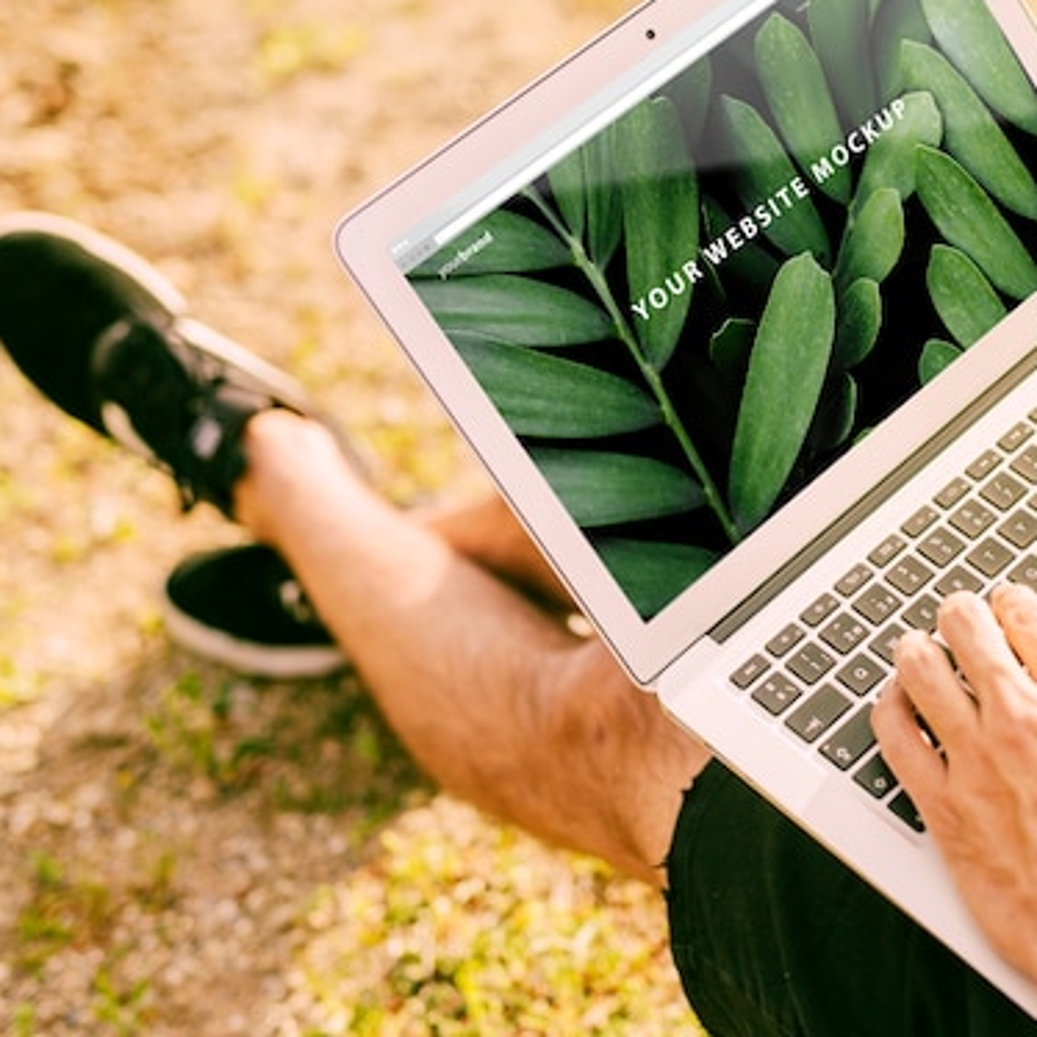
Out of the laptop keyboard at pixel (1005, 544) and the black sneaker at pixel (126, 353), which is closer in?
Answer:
The laptop keyboard is nearer.
